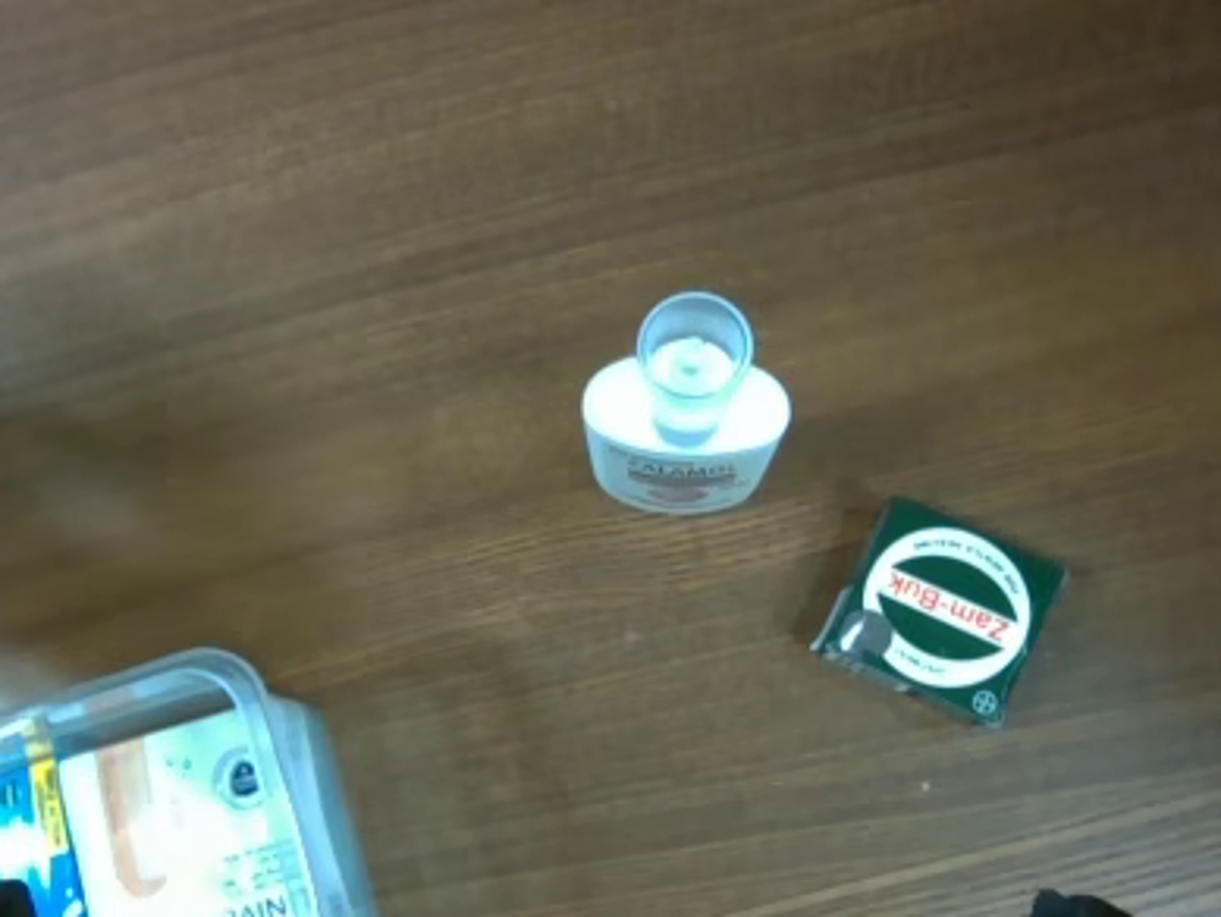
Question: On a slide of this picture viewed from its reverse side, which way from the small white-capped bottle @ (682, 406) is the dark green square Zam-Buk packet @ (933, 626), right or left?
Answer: Left.

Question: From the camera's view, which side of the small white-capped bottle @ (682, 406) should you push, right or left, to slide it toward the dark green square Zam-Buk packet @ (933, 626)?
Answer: Left.

